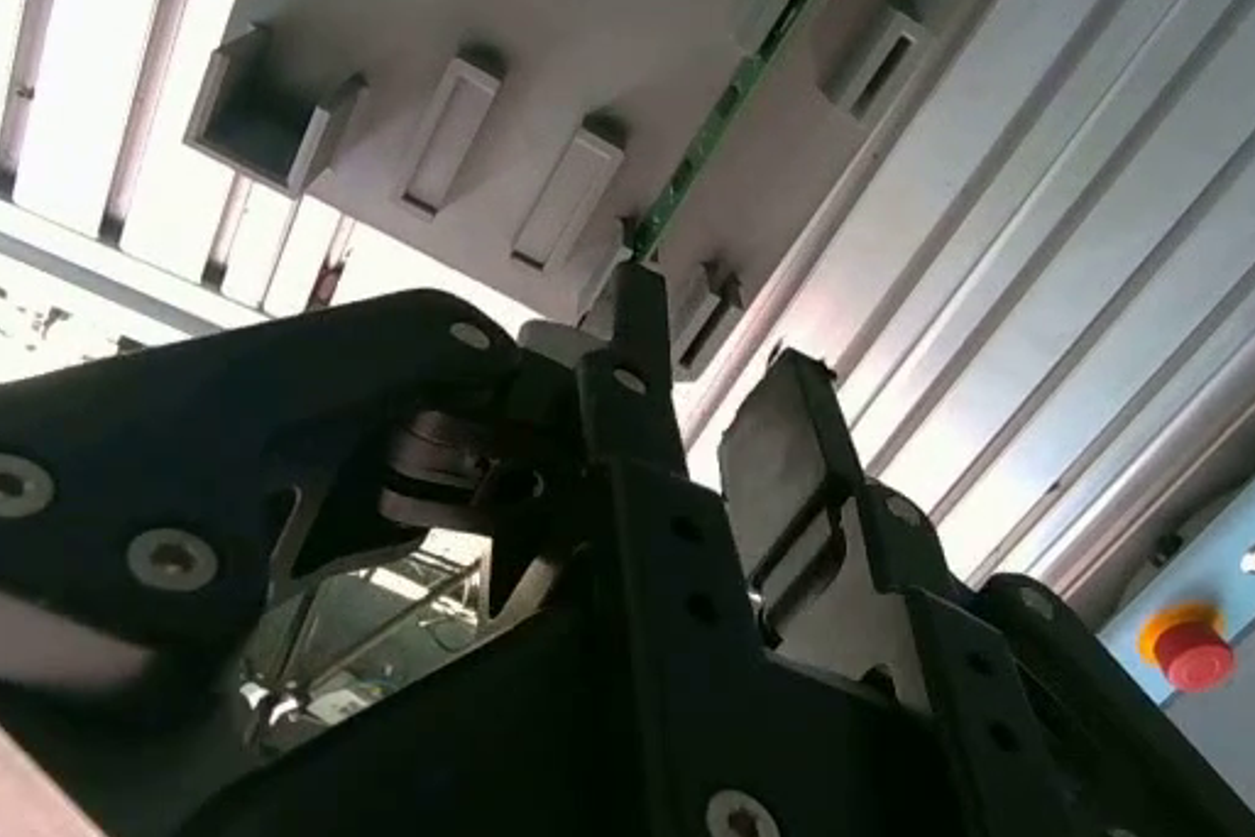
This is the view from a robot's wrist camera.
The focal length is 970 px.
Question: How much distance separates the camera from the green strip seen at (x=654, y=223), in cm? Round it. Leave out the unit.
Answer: 35

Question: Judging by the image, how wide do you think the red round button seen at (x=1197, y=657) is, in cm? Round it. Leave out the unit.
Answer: 3

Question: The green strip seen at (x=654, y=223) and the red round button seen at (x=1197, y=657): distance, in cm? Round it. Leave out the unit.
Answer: 29

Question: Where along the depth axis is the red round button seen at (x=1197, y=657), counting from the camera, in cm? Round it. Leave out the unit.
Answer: 40

